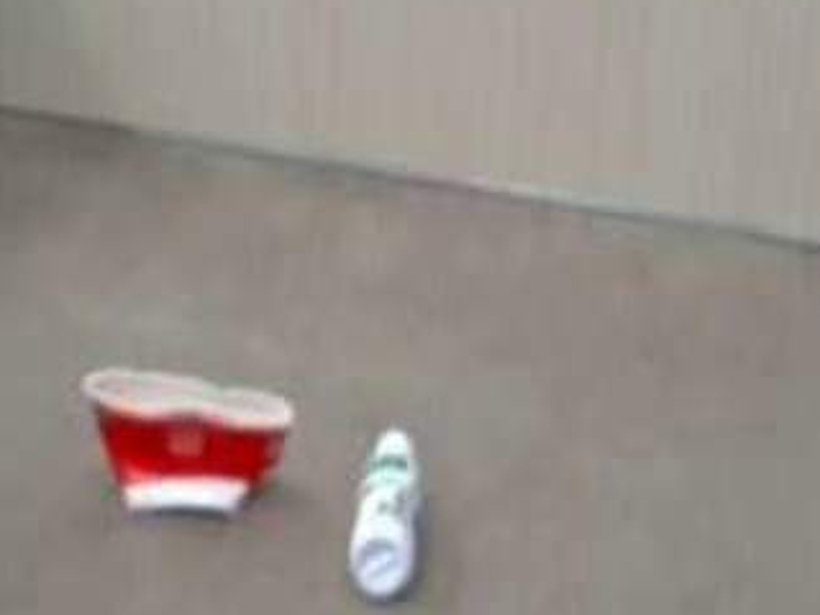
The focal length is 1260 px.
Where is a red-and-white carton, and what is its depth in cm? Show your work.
Position in the image: (190, 442)
Opposite edges: (101, 438), (285, 445)
Apparent size = √((285 - 101)² + (445 - 438)²) = 184 px
Physical size ≈ 14.2 cm
Depth = focal length · physical size / apparent size = 1260 · 14.2 / 184 = 97.2 cm
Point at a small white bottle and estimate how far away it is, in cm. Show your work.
Position in the image: (385, 516)
Opposite edges: (378, 603), (394, 430)
Apparent size = √((394 - 378)² + (603 - 430)²) = 174 px
Physical size ≈ 13.3 cm
Depth = focal length · physical size / apparent size = 1260 · 13.3 / 174 = 96.3 cm
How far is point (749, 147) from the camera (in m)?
1.486
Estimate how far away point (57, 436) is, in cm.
105.8
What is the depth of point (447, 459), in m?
1.063
